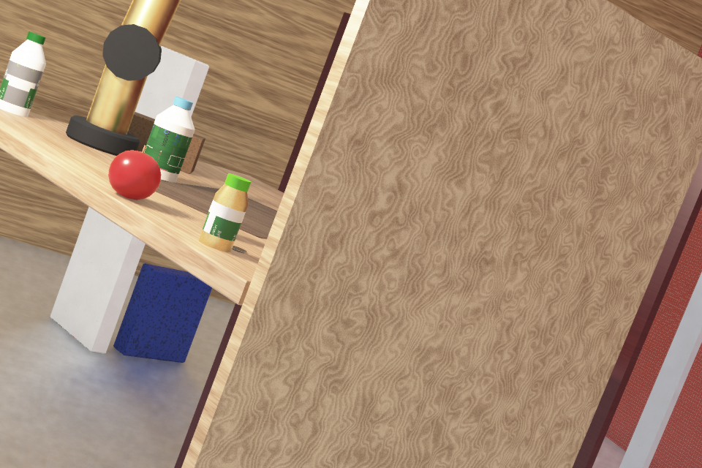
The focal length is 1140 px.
The bottle at pixel column 171, row 138 is how far from the spot at pixel column 432, row 404? -> 0.63m
At what distance from the camera does the bottle at pixel column 171, row 138 appear? -> 1.81m
Is it the spot at pixel column 600, row 190 or the spot at pixel column 135, row 10 that's closer to the camera? -> the spot at pixel column 600, row 190
What distance separates the spot at pixel column 584, row 455 from the camera? -> 1.85m
